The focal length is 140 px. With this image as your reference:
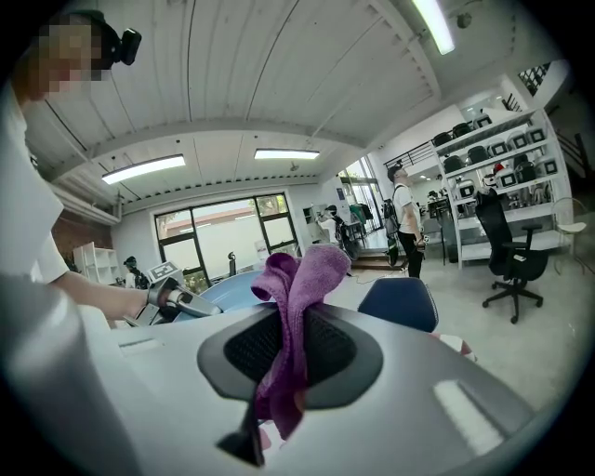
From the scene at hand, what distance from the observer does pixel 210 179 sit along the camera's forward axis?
2833mm

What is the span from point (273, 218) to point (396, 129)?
3568 mm

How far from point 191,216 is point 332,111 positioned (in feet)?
12.01

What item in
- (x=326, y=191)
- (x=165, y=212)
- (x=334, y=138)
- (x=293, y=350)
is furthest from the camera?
(x=326, y=191)

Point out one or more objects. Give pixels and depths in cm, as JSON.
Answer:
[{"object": "plate", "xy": [227, 290], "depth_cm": 24.9}, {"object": "cloth", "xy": [293, 321], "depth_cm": 9.4}]

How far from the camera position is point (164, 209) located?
258.0cm

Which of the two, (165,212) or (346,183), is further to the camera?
(346,183)

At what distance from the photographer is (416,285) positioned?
0.56 metres

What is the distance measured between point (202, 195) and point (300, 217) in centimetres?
255.1

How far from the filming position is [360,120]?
6.646ft

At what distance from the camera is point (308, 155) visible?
2.35 meters

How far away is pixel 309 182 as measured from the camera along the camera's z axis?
4.16 metres

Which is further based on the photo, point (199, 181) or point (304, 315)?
point (199, 181)

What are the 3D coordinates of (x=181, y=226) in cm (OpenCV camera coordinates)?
(-269.4, -17.8, 286.0)

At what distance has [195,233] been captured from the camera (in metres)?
2.97

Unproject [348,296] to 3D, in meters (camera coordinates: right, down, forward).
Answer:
(0.868, 1.002, 2.075)

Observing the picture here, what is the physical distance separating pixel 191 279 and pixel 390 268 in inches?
165.86

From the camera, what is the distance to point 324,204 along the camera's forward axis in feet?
12.98
